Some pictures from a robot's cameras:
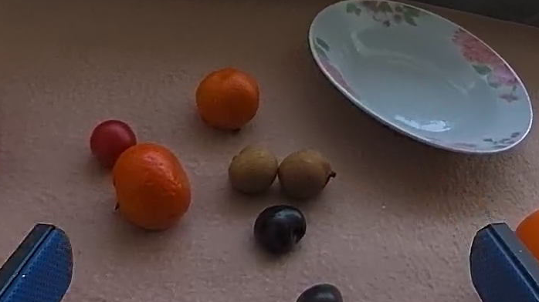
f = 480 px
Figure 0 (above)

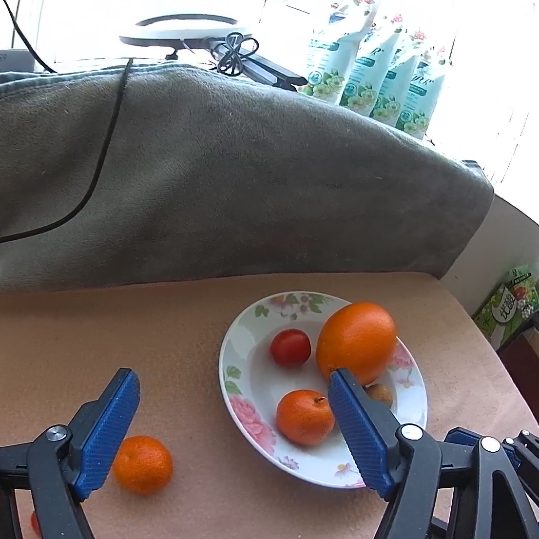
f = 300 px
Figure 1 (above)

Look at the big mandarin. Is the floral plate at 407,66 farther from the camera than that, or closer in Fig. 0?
farther
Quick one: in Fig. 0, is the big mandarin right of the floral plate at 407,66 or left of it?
left
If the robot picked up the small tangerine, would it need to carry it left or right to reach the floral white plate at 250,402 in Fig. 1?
right
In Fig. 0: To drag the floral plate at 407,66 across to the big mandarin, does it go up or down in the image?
down
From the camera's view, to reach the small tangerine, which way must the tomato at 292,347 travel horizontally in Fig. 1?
left
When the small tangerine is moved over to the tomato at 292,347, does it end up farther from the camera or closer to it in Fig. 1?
farther
